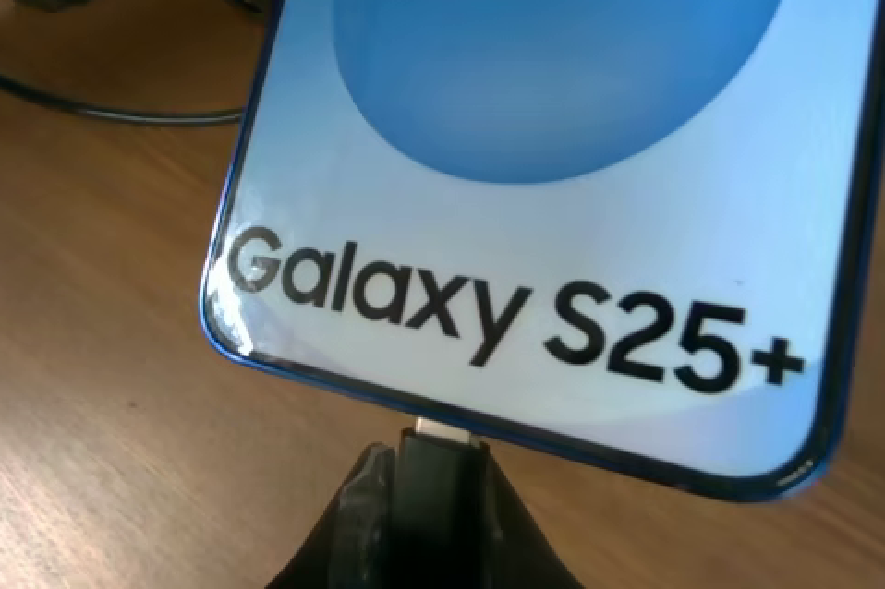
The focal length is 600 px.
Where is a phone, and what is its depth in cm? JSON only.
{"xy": [538, 253], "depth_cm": 7.2}
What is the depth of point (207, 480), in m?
0.360
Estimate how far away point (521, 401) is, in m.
0.071
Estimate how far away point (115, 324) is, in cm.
43.1
